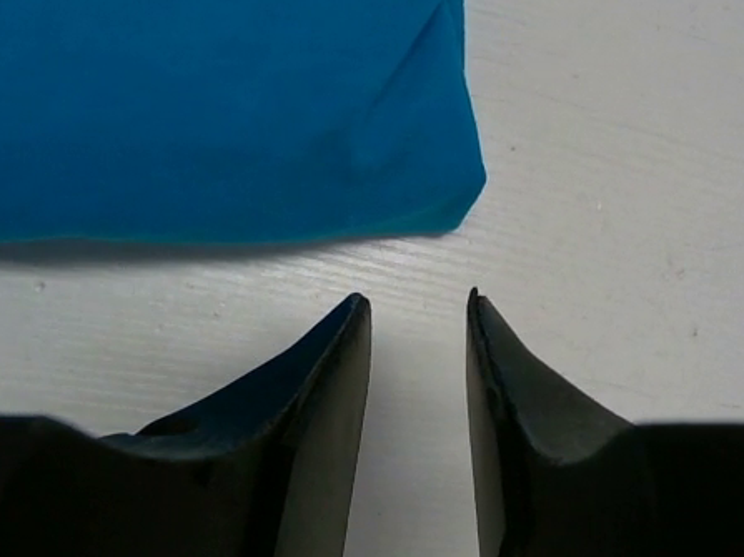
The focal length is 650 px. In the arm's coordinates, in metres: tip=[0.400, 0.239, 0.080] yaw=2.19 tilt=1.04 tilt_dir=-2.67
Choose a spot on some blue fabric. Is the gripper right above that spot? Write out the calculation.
Blue fabric: at (187, 34)
Where the gripper would land: (376, 316)
Offset right in the image: about -0.056 m
Offset up in the image: about 0.067 m
Image right, in the arm's axes = (cos(yaw), sin(yaw)) = (cos(2.19), sin(2.19)) = (-0.580, 0.814)
Image up, in the arm's axes = (-sin(yaw), cos(yaw)) = (-0.814, -0.580)
Move = offset right * image right + offset up * image up = -0.056 * (-0.580, 0.814) + 0.067 * (-0.814, -0.580) = (-0.022, -0.084) m
Target = tip + move = (0.400, 0.239) + (-0.022, -0.084) = (0.378, 0.155) m
Length of the move = sqrt((-0.022)^2 + (-0.084)^2) = 0.087 m
Lined up (within 0.02 m)? 0.087 >= 0.02, so no
